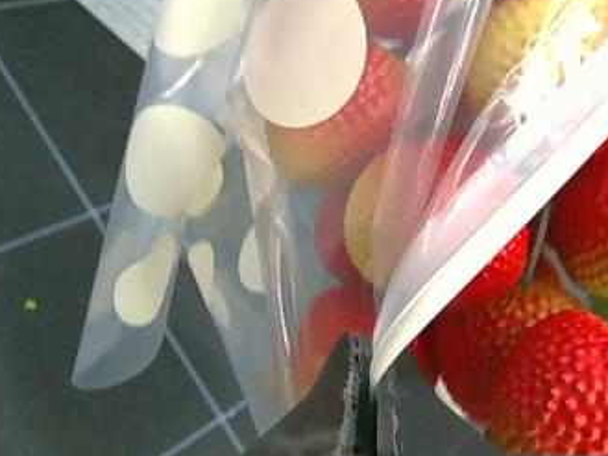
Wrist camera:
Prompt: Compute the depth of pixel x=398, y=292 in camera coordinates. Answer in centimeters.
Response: Approximately 12 centimeters.

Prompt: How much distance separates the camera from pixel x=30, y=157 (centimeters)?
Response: Depth: 33 centimeters.

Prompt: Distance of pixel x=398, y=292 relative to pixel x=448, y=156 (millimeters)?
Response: About 25 millimeters apart.

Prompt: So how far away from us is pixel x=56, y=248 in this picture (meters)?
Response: About 0.32 meters from the camera.

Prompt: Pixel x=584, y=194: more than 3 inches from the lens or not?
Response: yes

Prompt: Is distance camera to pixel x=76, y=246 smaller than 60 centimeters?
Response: yes

